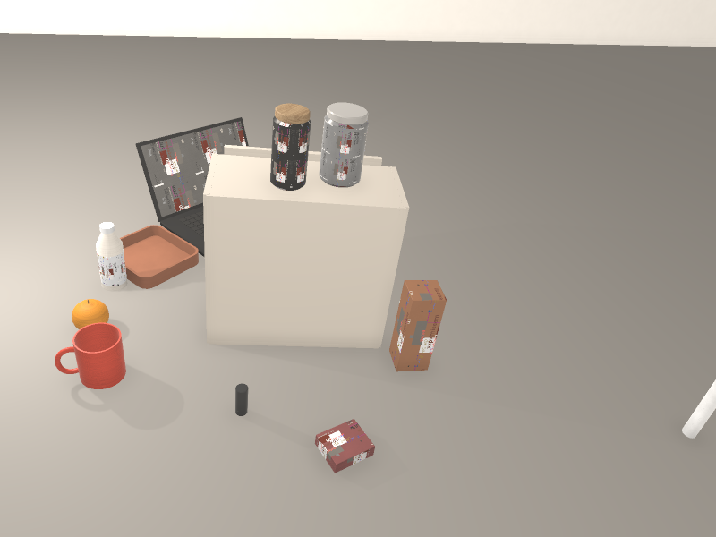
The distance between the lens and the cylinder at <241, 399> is 1.12 m.
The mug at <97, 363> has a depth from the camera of 1.12 m.
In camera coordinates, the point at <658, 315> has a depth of 1.60 m.
